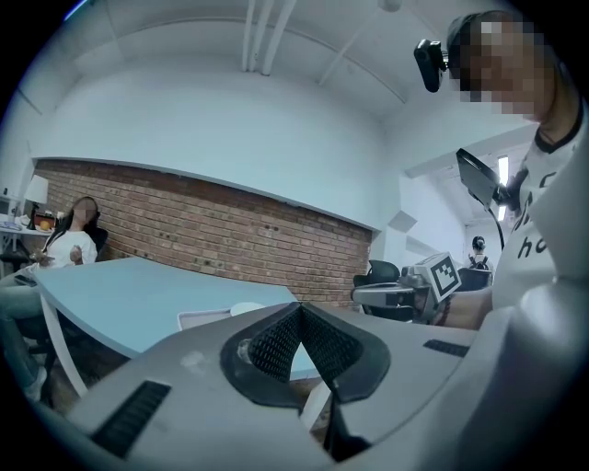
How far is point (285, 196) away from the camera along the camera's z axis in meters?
1.017

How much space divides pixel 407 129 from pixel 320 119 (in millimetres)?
1155

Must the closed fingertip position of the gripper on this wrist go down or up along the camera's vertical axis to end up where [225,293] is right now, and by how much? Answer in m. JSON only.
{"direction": "down", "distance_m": 0.268}

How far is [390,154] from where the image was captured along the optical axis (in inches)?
57.65

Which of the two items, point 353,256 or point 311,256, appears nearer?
point 311,256

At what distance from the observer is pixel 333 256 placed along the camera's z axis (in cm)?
130.2

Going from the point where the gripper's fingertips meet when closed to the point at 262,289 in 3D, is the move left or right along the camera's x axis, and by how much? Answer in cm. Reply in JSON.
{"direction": "left", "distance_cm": 25.0}

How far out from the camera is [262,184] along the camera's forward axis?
37.75 inches

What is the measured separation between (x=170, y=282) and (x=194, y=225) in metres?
0.469

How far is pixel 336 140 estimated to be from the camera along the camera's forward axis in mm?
1232

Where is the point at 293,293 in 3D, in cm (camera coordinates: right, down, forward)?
(-3.7, 50.3, 113.9)

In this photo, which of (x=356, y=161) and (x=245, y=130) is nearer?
(x=245, y=130)

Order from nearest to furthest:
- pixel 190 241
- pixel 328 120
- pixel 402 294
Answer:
pixel 402 294
pixel 190 241
pixel 328 120

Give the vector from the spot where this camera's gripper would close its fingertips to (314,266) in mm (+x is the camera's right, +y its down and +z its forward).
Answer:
(143, 225, 1113)

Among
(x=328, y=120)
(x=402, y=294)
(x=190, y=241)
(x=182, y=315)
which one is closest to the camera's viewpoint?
(x=402, y=294)

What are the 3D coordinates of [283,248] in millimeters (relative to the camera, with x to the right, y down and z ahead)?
(-111, 111, 1133)

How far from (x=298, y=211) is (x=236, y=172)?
584 millimetres

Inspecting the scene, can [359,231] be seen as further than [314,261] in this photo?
Yes

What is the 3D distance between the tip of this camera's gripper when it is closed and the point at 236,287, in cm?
86.4

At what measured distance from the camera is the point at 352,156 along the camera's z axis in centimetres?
129.6

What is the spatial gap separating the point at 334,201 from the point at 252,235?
74.4cm

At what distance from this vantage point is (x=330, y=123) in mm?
1226

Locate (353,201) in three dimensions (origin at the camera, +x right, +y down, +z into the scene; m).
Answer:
(0.538, -0.329, 1.254)

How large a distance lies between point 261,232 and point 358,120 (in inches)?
71.91

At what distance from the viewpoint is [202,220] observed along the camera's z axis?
3.018 ft

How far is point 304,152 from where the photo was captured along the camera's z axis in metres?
1.093

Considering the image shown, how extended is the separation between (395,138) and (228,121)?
1967mm
